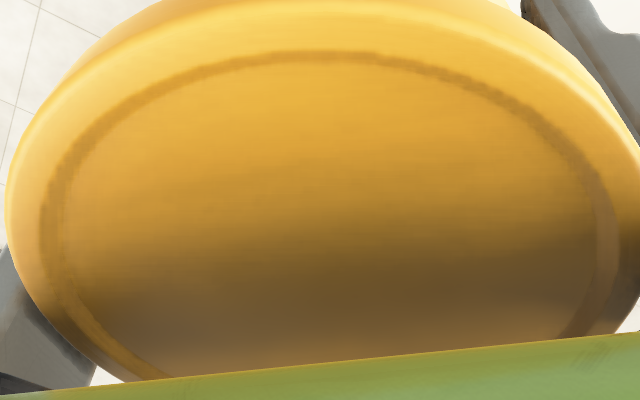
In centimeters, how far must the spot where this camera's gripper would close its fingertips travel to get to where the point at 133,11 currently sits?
121.5

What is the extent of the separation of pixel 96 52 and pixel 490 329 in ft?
0.22

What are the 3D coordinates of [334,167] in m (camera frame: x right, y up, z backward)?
(0.002, 0.004, -0.066)

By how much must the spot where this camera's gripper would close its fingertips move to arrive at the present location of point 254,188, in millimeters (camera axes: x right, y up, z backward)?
(-13, -35, 73)

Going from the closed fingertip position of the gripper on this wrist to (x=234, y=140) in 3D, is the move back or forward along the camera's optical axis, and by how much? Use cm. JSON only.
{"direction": "back", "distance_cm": 7.8}

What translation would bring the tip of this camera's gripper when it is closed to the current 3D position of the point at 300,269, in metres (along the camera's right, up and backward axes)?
(-0.008, -0.046, 0.063)

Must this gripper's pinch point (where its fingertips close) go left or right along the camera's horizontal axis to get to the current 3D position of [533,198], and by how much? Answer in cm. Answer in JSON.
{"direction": "right", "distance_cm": 2.2}

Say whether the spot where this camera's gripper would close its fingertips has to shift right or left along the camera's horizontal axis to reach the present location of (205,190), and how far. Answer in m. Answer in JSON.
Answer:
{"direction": "left", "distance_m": 0.019}

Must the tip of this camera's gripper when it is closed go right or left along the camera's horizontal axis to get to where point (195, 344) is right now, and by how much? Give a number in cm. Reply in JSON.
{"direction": "left", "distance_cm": 2.6}

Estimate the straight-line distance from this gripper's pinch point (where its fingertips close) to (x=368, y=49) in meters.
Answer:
0.09

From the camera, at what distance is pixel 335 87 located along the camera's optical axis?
0.06 m

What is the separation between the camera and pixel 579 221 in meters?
0.07

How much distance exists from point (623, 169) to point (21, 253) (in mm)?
78

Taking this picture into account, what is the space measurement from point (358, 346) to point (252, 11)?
0.06 meters

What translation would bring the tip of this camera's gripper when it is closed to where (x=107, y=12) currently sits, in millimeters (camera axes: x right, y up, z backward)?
(-476, 379, -1080)

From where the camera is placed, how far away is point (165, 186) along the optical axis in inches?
2.73

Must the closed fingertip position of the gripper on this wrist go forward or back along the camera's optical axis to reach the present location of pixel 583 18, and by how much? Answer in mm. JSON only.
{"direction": "back", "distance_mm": 36}

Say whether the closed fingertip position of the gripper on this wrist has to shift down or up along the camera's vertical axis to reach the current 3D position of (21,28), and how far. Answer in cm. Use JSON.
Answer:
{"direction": "up", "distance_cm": 35.4}

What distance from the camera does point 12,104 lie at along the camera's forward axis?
139.6 centimetres

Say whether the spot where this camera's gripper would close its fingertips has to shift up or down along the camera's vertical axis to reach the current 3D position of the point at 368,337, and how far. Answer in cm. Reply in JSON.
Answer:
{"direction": "down", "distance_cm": 5.9}
